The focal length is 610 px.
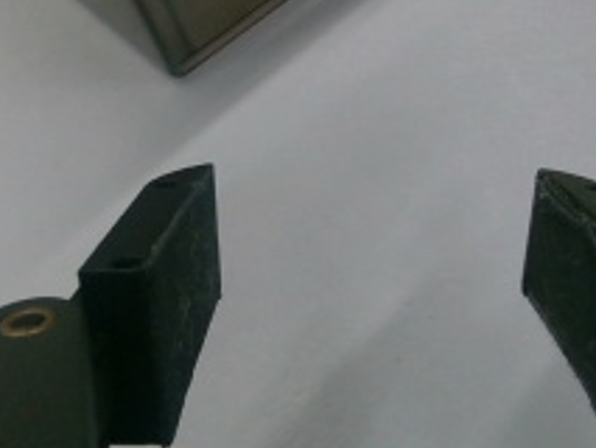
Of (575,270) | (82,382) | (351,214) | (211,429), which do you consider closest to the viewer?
(82,382)

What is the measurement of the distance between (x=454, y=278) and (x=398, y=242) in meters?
0.02

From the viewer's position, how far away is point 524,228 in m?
0.16

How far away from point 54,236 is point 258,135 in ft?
0.22

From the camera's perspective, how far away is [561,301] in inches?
3.75

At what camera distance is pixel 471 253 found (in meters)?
0.15

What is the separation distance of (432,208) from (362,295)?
0.03m

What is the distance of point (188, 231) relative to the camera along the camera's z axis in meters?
0.10

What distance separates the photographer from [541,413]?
132mm

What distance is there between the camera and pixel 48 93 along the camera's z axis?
220 mm

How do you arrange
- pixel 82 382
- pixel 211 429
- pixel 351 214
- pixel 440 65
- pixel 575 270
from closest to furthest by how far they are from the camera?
pixel 82 382
pixel 575 270
pixel 211 429
pixel 351 214
pixel 440 65

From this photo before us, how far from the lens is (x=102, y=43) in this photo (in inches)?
9.00

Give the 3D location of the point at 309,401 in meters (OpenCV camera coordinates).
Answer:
(0.003, 0.042, 0.145)

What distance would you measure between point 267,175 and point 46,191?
0.236ft

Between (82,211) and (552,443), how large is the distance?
14.5cm

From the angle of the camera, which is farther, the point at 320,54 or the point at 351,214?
the point at 320,54

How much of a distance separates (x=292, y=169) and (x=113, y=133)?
64 mm

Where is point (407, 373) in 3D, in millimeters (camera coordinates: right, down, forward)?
(26, 36, 143)

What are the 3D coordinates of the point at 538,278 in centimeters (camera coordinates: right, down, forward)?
(4.2, 0.9, 10.3)

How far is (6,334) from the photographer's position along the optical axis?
0.07m

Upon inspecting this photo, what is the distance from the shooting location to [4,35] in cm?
24.3

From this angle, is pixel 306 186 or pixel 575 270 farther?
pixel 306 186

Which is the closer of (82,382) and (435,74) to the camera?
(82,382)
